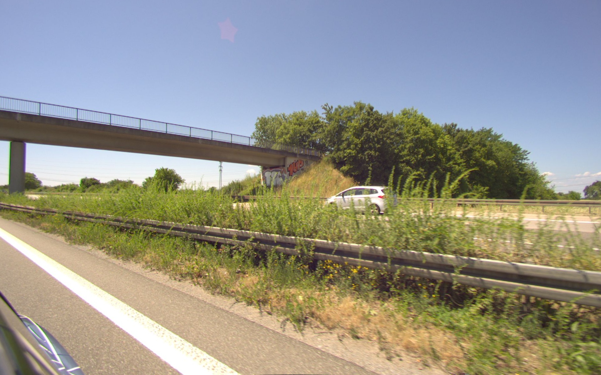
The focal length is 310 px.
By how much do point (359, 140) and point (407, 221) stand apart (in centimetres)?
3559

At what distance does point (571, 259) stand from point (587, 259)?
33 centimetres

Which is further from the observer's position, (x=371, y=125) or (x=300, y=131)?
(x=300, y=131)

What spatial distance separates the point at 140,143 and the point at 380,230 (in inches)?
1240

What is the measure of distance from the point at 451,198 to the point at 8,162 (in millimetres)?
32839

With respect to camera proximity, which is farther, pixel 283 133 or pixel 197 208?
pixel 283 133

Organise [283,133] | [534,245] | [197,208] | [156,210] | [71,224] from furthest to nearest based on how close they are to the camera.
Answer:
[283,133] → [71,224] → [156,210] → [197,208] → [534,245]

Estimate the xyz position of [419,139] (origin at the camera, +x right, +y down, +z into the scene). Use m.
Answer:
(16.64, -6.16, 42.05)

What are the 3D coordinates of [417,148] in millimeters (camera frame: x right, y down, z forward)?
(16904, -5091, 43363)

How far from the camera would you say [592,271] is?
2667 millimetres

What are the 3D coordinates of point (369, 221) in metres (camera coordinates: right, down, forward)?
(1.05, 0.48, 4.42)

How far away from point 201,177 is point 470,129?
71125 mm

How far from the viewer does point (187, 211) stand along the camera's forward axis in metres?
7.30

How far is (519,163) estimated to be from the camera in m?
69.6

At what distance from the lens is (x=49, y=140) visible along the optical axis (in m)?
26.0

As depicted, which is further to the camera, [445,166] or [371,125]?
[445,166]

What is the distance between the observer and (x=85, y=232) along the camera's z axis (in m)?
10.2

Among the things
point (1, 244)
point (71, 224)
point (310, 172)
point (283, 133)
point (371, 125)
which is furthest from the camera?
point (283, 133)

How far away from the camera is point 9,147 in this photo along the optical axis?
25053 millimetres

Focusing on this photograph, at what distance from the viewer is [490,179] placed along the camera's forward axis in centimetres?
5959

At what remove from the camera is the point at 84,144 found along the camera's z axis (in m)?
27.6

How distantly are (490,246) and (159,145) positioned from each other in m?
33.2

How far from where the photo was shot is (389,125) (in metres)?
43.4
